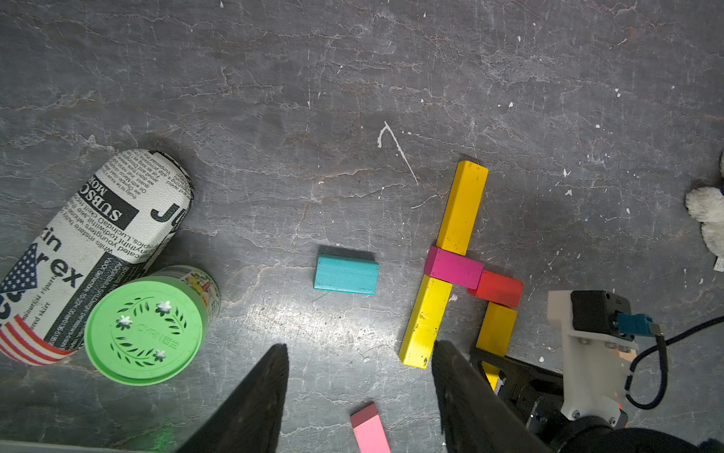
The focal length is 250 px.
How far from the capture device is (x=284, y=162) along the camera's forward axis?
0.235 m

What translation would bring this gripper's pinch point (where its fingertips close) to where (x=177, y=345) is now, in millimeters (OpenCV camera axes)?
(-128, 34, 81)

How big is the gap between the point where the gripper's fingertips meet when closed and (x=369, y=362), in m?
0.195

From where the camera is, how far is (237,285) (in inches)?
9.10

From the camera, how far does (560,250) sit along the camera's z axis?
32.2 cm

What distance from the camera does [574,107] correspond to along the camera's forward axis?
0.315 meters

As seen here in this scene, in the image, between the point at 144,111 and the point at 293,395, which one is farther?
the point at 293,395

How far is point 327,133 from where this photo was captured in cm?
24.2

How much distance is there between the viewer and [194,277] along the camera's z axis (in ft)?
0.660

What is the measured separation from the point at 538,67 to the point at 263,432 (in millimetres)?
397

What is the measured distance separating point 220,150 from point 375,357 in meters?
0.242

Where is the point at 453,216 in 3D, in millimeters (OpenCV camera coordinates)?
(97, -1, 264)

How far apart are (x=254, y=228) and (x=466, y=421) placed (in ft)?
0.691

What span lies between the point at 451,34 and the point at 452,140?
4.05 inches

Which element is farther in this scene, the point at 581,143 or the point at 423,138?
the point at 581,143

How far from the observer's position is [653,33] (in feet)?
1.111

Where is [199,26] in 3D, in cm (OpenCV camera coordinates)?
(-13.6, -14.9, 21.2)

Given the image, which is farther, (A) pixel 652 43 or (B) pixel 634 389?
(B) pixel 634 389

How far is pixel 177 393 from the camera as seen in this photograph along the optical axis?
0.735 feet

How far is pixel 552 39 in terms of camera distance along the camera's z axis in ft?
0.985

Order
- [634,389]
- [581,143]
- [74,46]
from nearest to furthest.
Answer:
1. [74,46]
2. [581,143]
3. [634,389]

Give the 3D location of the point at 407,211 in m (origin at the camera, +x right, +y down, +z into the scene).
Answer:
(0.049, -0.006, 0.267)

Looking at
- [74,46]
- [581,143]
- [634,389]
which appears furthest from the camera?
[634,389]

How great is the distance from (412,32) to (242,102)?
0.180 meters

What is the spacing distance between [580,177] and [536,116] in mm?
100

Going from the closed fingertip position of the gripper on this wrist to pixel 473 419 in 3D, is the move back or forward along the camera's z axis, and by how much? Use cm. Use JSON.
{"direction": "back", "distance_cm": 3.1}

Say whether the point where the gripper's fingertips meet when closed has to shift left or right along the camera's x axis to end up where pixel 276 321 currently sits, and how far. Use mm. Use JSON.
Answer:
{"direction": "left", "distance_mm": 81}
